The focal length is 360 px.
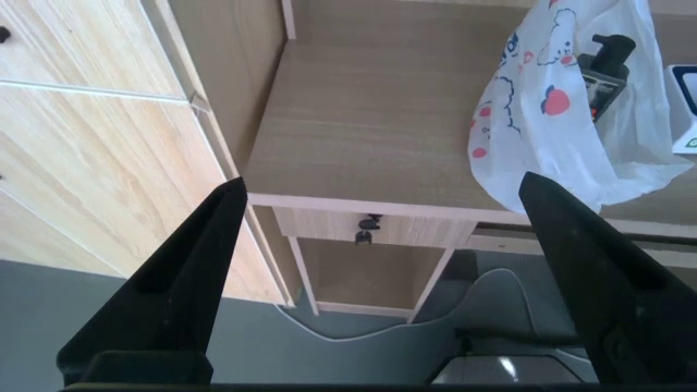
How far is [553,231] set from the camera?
0.109 m

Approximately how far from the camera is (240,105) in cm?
50.5

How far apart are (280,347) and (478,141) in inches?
33.11

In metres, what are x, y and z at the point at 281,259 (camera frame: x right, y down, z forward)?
(-0.146, 0.127, 0.845)

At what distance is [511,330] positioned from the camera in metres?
1.067

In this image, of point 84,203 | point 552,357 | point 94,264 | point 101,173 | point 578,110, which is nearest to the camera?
point 578,110

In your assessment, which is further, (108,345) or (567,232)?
(567,232)

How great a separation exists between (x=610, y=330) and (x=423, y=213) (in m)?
0.384

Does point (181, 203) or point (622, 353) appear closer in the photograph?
point (622, 353)

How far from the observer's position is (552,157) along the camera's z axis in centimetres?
37.9

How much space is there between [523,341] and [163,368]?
46.63 inches

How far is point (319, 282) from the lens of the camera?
101.3cm

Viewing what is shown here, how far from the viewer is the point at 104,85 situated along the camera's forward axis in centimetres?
39.3

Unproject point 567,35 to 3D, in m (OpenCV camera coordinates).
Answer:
(0.236, -0.180, 0.381)

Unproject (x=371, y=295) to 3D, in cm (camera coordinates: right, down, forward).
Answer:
(7.4, 24.9, 100.3)

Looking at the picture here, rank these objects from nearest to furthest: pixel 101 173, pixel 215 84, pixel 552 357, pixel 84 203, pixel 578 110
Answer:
pixel 578 110 → pixel 215 84 → pixel 101 173 → pixel 84 203 → pixel 552 357

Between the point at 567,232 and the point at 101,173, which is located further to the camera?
the point at 101,173

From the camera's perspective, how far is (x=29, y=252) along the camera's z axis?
943 mm

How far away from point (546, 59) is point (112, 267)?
1.038 metres

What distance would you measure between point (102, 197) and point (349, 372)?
0.750 meters

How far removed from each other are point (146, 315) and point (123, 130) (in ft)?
1.503

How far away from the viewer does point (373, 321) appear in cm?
108.2

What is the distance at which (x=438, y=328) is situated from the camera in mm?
1071
